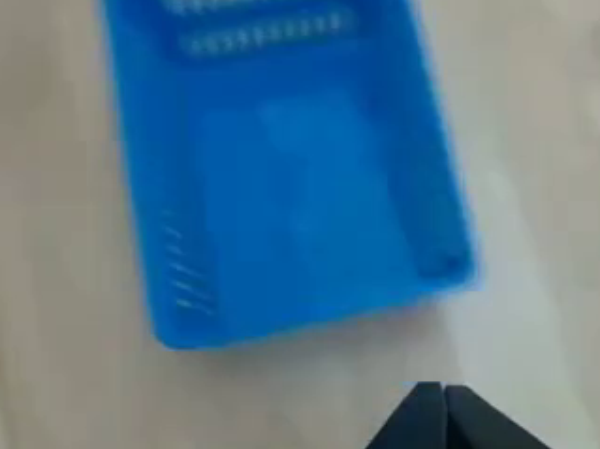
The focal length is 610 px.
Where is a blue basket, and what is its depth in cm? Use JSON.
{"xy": [298, 205], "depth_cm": 27.3}
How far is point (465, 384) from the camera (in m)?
0.26
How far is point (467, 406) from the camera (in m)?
0.09
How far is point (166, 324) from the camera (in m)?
0.20
